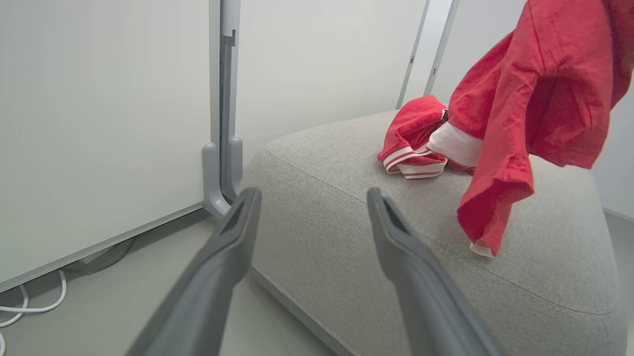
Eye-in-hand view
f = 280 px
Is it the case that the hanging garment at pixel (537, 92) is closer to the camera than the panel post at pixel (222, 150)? yep
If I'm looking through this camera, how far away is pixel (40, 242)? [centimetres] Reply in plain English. Roughly 48.7 cm.
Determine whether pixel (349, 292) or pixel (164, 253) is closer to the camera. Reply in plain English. Pixel (349, 292) is closer.
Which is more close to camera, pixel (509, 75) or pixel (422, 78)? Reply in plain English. Pixel (509, 75), by the look of it.
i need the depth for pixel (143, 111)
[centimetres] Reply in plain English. Approximately 54.4 cm.
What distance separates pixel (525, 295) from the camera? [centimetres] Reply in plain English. Depth: 26.3 cm.
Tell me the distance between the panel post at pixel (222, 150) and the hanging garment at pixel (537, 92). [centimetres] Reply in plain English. roughly 67.8 cm
